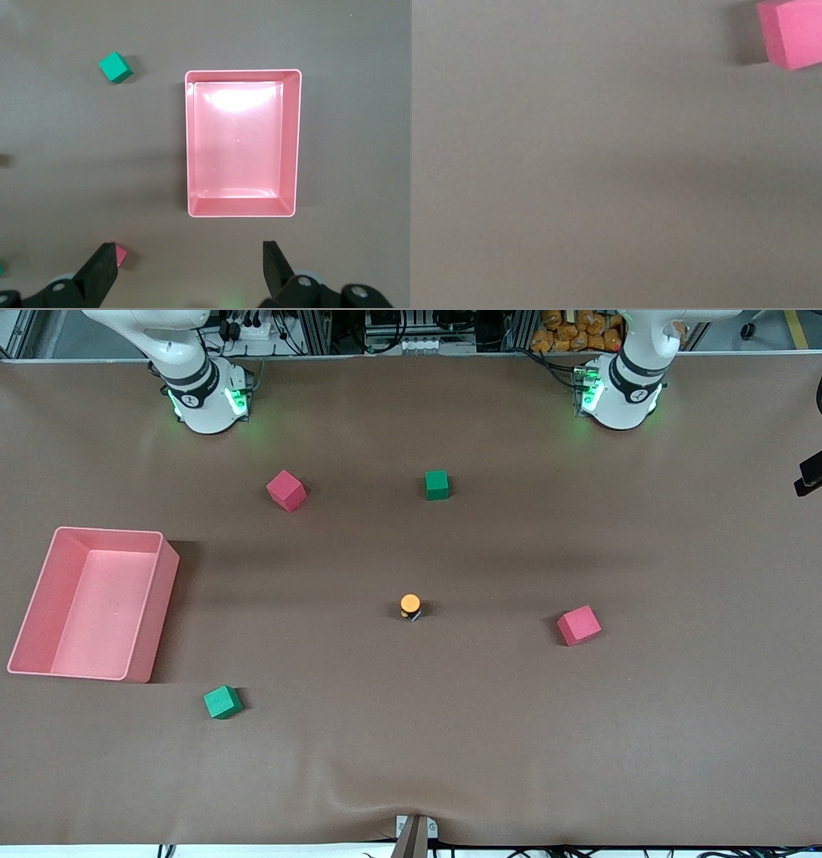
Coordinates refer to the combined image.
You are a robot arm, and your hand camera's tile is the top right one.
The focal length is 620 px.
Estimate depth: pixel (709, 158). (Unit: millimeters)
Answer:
641 millimeters.
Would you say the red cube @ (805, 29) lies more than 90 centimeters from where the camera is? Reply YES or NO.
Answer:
NO.
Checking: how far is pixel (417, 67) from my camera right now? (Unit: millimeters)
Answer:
601 millimeters.
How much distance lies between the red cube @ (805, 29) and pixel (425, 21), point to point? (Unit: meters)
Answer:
0.354 meters.
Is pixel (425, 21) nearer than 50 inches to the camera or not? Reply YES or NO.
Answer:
YES.
